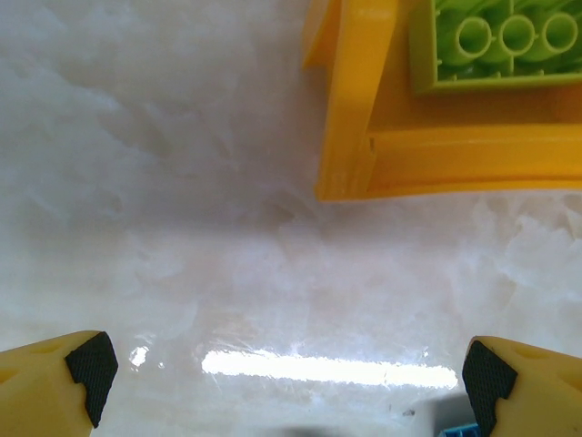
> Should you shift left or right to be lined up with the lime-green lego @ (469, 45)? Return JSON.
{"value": "right"}
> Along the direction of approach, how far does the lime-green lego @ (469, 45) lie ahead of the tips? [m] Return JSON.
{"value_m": 0.072}
